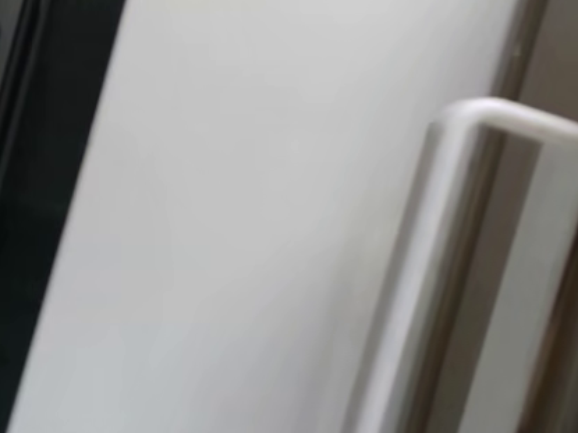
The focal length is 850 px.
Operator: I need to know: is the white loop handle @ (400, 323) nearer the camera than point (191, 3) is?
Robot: Yes
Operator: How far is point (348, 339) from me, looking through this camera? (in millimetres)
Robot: 251 millimetres
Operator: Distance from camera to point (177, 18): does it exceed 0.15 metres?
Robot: Yes
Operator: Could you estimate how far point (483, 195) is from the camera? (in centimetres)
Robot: 22.9 centimetres
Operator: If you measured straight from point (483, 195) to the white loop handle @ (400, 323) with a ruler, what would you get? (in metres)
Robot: 0.065 metres
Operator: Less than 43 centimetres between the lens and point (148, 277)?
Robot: Yes
